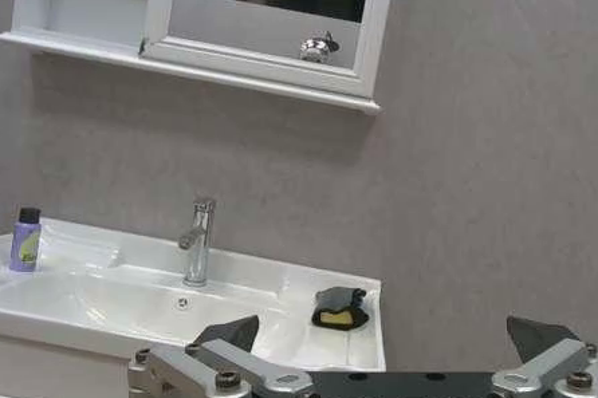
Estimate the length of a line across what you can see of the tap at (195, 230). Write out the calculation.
Physical span ≈ 19.3 cm
Edges: (189, 286), (200, 198)
Apparent span = sqrt((200 - 189)^2 + (286 - 198)^2) = 89 px
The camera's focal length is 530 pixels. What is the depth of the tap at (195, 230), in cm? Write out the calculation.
Depth = focal length * physical span / apparent span = 530 * 19.3 / 89 = 114.9 cm
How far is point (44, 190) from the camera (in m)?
1.18
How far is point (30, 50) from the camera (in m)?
1.15
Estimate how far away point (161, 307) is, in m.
1.06
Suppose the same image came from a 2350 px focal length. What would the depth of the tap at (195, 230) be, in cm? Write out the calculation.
Depth = focal length * physical span / apparent span = 2350 * 19.3 / 89 = 509.6 cm
